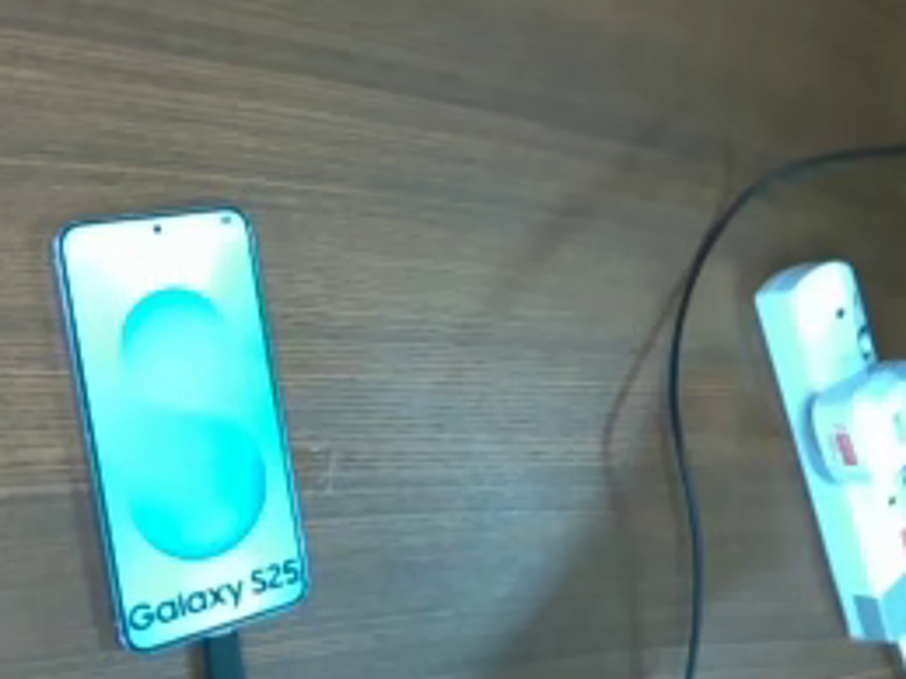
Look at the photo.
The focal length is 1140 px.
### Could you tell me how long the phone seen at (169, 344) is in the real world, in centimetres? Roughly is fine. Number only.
14

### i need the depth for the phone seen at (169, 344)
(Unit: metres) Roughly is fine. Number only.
0.38

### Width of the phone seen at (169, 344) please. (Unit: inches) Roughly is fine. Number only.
3

